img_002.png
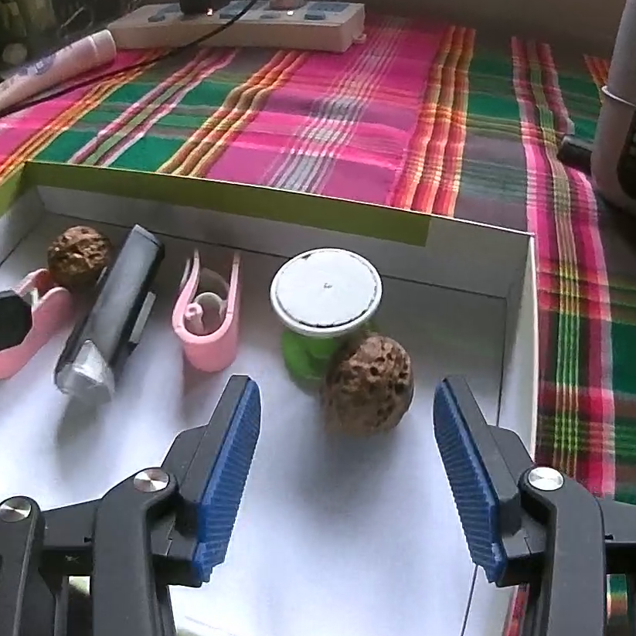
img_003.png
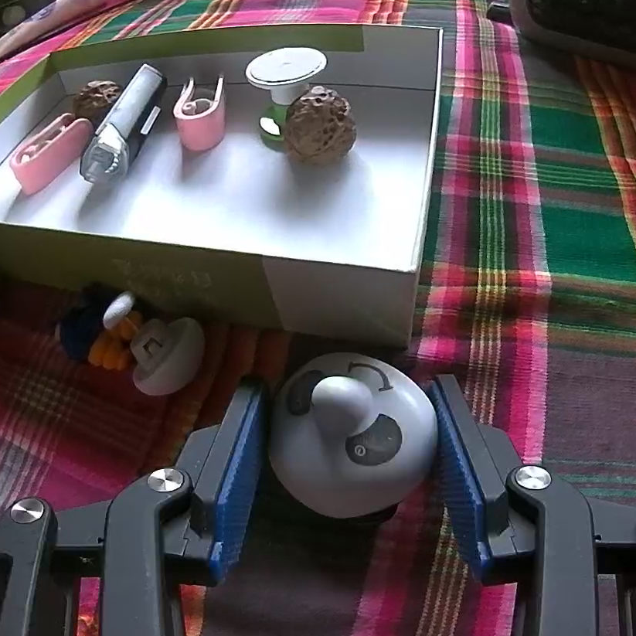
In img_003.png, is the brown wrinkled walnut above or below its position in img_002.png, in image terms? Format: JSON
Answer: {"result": "above"}
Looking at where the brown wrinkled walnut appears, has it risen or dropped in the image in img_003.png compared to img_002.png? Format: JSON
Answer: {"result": "risen"}
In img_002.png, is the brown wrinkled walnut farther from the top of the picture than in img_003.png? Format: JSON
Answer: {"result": "yes"}
